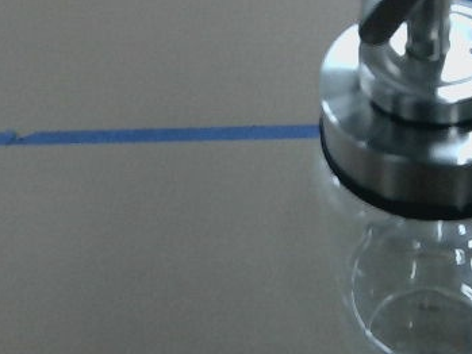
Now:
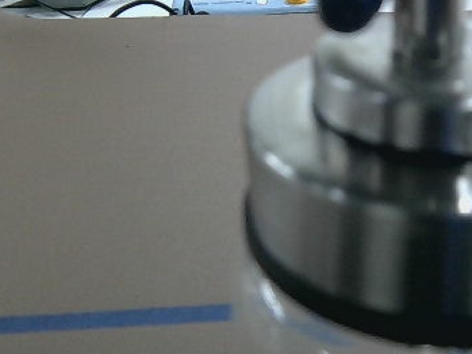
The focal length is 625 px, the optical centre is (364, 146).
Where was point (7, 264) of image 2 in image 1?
[139, 85]
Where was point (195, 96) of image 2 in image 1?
out of view
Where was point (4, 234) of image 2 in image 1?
[133, 60]
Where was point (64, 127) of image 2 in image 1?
out of view
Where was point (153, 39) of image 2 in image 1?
out of view
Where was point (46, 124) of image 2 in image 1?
out of view
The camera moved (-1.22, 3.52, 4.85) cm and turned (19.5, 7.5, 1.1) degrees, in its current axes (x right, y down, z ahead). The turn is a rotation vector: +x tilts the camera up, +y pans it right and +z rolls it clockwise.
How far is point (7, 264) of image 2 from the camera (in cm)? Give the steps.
Same point in image 1: (139, 85)
Lens distortion: small
Without the rotation = (139, 85) rotated by (-19.5, -7.5, -1.1) degrees = (34, 310)
Shift in y = 310 - 264 = 46 px
Pixels from centre = 310 - 146 = 164 px
Depth = (focal length · move down - pixels from centre · move ahead) / shift = (625 · 3.52 - 164 · 4.85) / 46 = (2200 - 795.4) / 46 = 1404.6 / 46 = 30.5 cm
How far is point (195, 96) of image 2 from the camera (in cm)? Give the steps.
Same point in image 1: out of view, so can't triangulate
Depth ≈ 46.0 cm
